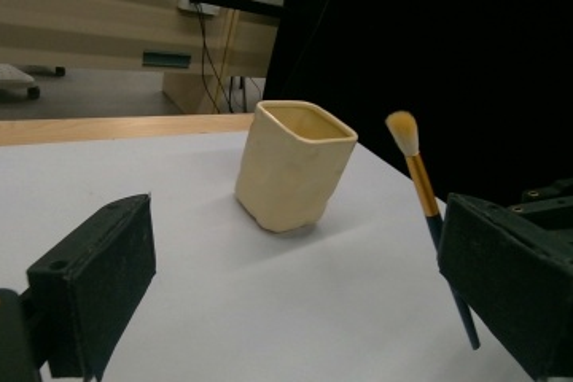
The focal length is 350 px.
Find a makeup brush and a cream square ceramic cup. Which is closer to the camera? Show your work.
Makeup brush: at (400, 121), depth ≈ 15.6 cm
Cream square ceramic cup: at (300, 145), depth ≈ 28.6 cm
Compare the depths: 15.6 < 28.6
Closer: makeup brush
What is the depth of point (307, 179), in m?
0.308
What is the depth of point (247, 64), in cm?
165.5
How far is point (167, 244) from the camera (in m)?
0.299
